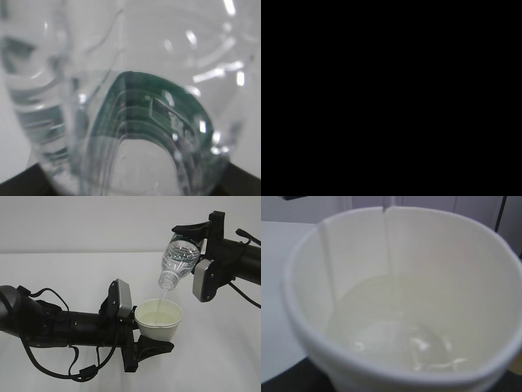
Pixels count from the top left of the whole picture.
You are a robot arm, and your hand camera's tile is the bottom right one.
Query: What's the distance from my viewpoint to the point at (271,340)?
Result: 0.242 meters
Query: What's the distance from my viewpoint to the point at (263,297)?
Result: 0.306 meters
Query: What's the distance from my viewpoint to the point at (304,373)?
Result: 0.073 meters
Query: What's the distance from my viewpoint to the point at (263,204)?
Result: 0.618 meters
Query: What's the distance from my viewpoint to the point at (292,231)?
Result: 0.529 meters
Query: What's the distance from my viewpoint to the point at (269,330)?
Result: 0.255 meters
